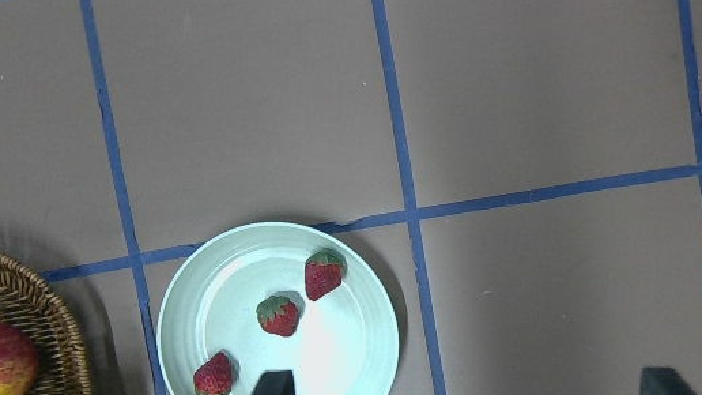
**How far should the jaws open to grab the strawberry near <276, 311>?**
3.4 cm

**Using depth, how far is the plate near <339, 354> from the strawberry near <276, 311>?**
6.6 cm

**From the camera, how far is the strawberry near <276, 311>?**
50.5 cm

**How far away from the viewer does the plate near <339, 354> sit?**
53.1 cm

